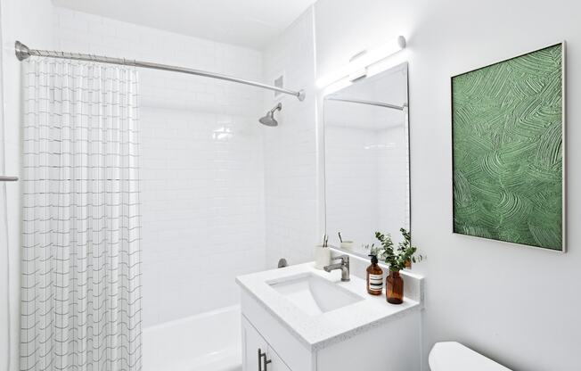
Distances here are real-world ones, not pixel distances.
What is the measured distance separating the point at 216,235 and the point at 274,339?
4.62ft

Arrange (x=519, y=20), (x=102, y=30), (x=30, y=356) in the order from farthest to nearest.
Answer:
(x=102, y=30) > (x=30, y=356) > (x=519, y=20)

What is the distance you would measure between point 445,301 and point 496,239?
33 cm

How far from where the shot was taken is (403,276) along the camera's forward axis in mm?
1242

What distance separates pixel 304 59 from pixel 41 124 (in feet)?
5.11

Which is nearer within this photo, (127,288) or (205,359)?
(127,288)

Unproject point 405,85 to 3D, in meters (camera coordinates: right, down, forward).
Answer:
(0.51, -0.44, 1.24)

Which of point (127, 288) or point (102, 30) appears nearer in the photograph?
point (127, 288)

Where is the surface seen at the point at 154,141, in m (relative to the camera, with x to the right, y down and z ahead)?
(-1.07, -0.35, 2.19)

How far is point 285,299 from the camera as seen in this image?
1.22m

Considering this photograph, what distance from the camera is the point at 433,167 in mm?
1144

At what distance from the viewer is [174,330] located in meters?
2.17

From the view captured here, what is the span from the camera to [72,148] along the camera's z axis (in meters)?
1.40

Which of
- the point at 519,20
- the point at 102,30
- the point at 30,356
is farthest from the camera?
the point at 102,30

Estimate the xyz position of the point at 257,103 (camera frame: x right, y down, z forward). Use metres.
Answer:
(-0.31, -0.77, 2.62)

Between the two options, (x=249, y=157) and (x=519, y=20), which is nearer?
(x=519, y=20)

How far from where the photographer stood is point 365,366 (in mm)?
1029

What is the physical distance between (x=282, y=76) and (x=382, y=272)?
1.68 metres

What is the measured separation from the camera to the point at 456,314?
3.50ft

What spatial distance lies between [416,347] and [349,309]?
13.5 inches

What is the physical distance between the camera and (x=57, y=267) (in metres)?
1.36

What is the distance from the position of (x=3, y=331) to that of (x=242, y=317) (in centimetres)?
99

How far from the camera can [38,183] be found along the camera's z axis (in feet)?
4.35
